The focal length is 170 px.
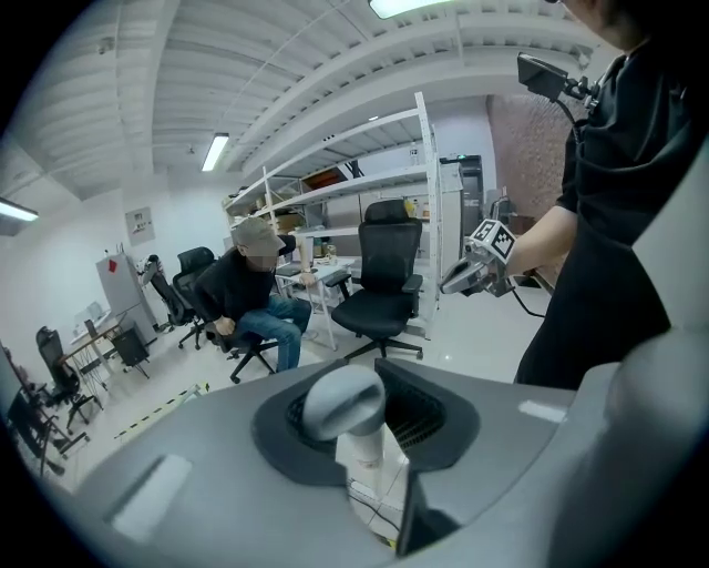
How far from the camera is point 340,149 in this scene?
1.459m

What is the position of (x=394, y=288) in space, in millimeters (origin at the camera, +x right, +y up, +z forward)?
(290, -61, 1273)

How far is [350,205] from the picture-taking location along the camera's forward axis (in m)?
3.194

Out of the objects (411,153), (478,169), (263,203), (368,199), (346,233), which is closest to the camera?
(411,153)

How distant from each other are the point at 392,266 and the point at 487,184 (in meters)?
5.768

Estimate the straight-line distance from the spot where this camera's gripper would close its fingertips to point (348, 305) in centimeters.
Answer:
110.3

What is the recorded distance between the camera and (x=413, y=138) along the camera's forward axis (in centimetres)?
127.6

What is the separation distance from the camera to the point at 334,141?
1.225 m

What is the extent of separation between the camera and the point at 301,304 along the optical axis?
1.285 m

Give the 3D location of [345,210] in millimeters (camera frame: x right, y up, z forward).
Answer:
(-252, 1462, 3294)

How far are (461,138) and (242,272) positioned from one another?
679.1cm

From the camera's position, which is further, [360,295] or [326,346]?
[326,346]

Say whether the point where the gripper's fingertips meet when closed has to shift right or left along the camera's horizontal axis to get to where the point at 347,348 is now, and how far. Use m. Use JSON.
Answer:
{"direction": "left", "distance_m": 0.101}

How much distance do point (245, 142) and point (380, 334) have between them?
3644 mm

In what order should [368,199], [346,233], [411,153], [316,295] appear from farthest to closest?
[368,199]
[316,295]
[346,233]
[411,153]

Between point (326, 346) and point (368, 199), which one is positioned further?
point (368, 199)

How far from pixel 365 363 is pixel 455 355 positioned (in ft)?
2.538

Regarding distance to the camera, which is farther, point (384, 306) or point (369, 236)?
point (369, 236)

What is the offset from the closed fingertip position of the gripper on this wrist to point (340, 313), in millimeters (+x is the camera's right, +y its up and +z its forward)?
(-121, -165, 1007)

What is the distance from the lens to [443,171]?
6.439 ft

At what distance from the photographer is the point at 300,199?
163.9 cm

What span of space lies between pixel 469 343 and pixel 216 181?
503.0 centimetres

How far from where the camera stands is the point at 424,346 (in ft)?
4.564

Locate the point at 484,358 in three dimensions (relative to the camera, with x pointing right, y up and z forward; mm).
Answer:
(1058, -647, 1123)

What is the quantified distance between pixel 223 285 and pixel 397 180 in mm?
1634

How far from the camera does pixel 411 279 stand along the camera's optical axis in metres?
0.946

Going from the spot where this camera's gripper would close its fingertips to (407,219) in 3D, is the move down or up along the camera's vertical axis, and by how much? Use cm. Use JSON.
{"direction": "up", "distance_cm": 49.8}
